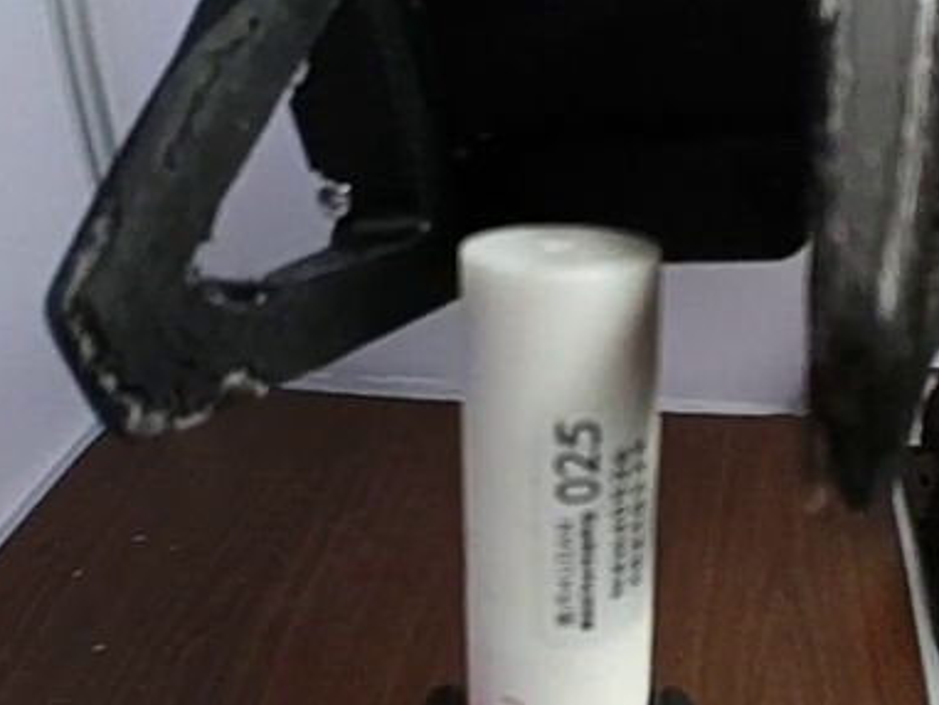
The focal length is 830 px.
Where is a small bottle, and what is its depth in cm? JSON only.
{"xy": [560, 297], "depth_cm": 5.4}
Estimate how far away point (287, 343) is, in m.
0.08
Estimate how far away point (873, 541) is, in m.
0.54
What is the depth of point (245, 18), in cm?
7.9
